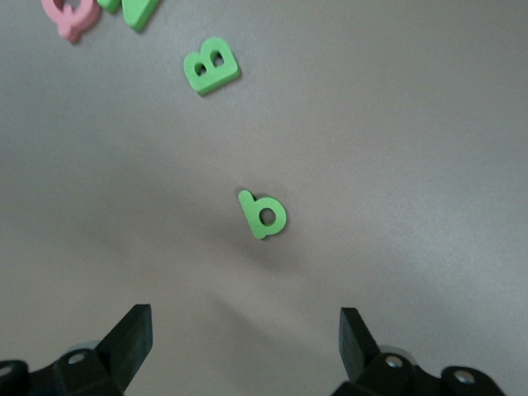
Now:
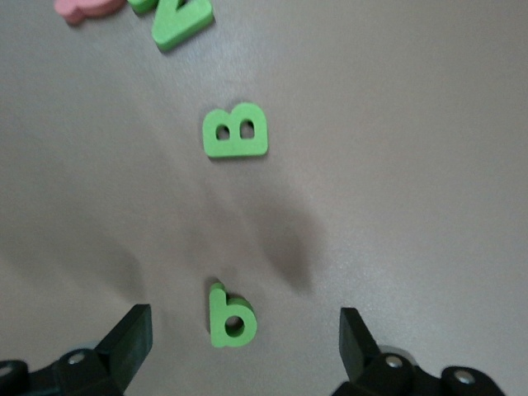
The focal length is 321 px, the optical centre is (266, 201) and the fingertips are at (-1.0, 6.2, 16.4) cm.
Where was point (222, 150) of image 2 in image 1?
[205, 82]
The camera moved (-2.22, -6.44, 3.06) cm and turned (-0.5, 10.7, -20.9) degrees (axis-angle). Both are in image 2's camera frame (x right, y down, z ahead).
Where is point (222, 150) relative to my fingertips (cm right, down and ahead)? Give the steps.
In image 1: (205, 82)
Lens distortion: small
Without the rotation = (205, 82) rotated by (0.5, -10.7, 20.9) degrees = (191, 48)
Disparity in y = 48 - 150 = -102 px
Pixels from centre = 48 - 201 = -153 px
Depth = (focal length · move down - pixels from centre · move ahead) / disparity = (321 · (-6.44) - (-153) · 3.06) / (-102) = (-2067.24 - (-468.18)) / (-102) = -1599.06 / (-102) = 15.7 cm
Right of the camera = (x - centre x) · depth / focal length = (222 - 266) · 15.7 / 321 = -2.2 cm
Down from the camera = (y - centre y) · depth / focal length = (150 - 201) · 15.7 / 321 = -2.5 cm
Offset = (right, down, depth) - fingertips = (-2.2, -2.5, 15.7) - (-1.0, 6.2, 16.4) = (-1.2, -8.7, -0.7) cm
Is that point where the fingertips would close? no
